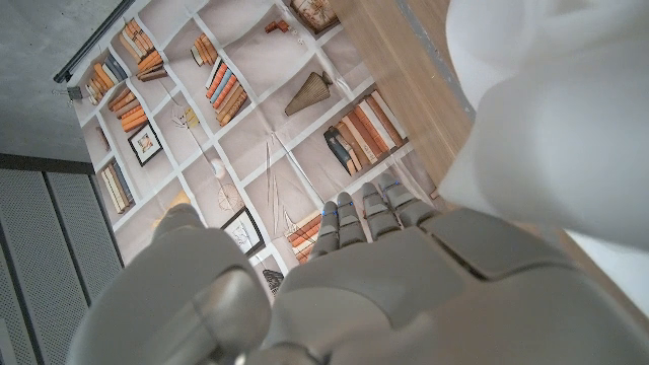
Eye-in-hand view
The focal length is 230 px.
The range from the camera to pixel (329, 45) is 0.551 metres.
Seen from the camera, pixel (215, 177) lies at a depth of 0.603 metres.
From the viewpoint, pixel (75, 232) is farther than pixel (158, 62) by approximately 0.401 metres.
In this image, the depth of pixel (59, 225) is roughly 1.048 metres.
